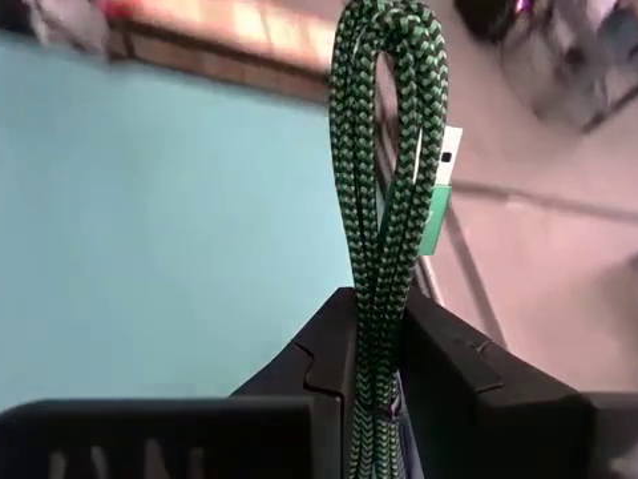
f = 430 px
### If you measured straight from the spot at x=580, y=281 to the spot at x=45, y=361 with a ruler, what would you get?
Just about 235.6 cm.

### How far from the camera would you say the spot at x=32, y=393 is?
That's 25.7 cm.

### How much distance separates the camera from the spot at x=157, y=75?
Maybe 40.8 cm.

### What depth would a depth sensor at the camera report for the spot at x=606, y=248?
It's about 237.4 cm away.

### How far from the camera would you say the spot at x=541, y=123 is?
I'd say 278.8 cm.

